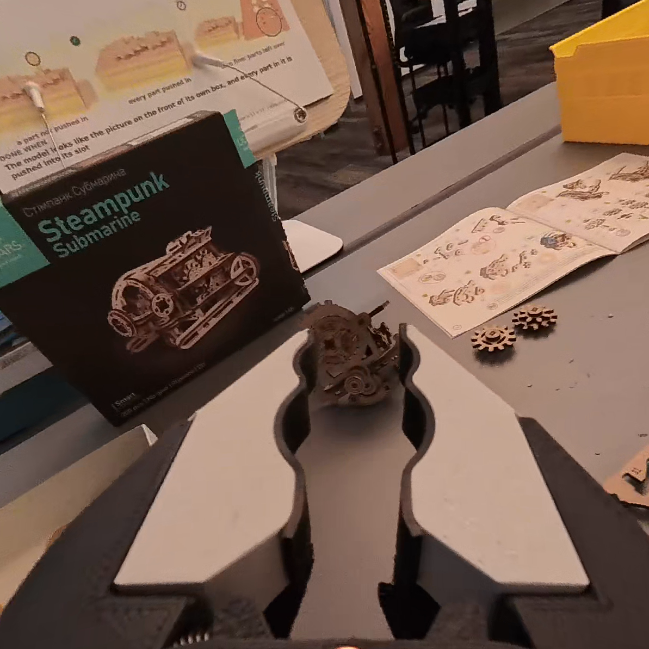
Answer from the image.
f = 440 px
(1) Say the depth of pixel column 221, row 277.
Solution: approx. 14.5 in
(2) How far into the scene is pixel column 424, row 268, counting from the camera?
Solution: approx. 16.1 in
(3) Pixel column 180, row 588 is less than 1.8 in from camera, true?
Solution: no
